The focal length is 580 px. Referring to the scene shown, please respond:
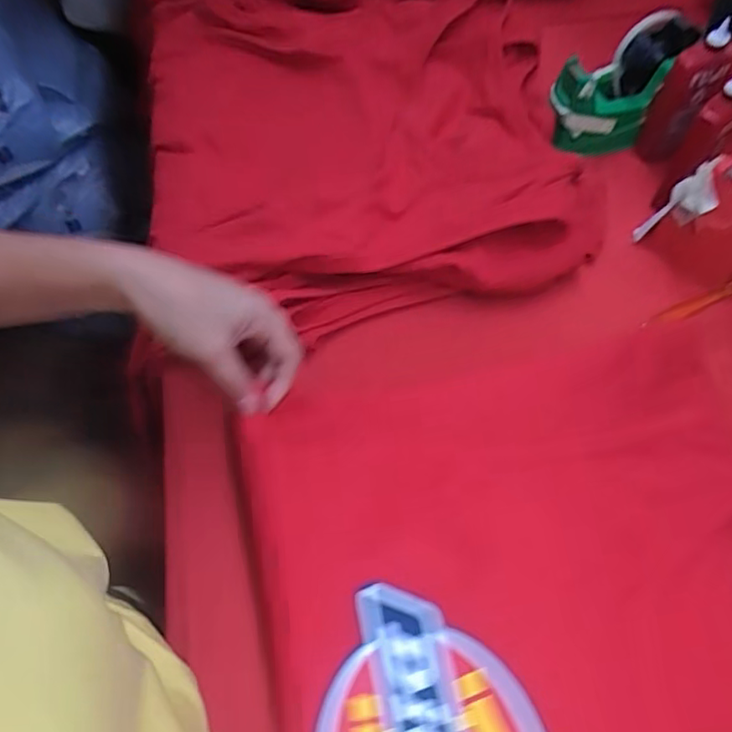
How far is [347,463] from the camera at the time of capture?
399mm

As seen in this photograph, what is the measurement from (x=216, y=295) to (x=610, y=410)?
29.7 centimetres

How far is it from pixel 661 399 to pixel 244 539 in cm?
32.9

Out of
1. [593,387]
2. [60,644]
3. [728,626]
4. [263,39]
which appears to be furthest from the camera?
[263,39]

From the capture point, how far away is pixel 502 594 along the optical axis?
1.263 ft

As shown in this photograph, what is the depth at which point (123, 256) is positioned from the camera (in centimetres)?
36.3

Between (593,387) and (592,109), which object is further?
(592,109)

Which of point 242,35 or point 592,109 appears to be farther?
point 242,35

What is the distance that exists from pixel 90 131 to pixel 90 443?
0.858 meters

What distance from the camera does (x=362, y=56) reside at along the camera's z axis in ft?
2.143

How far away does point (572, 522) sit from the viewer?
0.400 m

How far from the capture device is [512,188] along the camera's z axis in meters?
0.515

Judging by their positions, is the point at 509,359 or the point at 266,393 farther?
the point at 509,359

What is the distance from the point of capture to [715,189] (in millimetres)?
479

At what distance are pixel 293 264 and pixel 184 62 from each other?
0.369m

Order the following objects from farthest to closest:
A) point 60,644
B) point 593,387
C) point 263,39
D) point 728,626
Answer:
point 263,39 > point 593,387 > point 728,626 > point 60,644

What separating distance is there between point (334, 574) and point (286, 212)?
1.000ft

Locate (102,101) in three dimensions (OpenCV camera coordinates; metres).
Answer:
(-0.508, -0.499, 1.212)

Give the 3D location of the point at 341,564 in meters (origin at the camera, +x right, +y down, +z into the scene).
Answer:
(-0.017, 0.139, 0.390)

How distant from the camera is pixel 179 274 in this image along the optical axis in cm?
37.4

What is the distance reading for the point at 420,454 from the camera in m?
0.416

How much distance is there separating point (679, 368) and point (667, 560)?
0.520ft

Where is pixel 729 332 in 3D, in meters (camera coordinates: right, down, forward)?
(0.304, -0.025, 0.491)
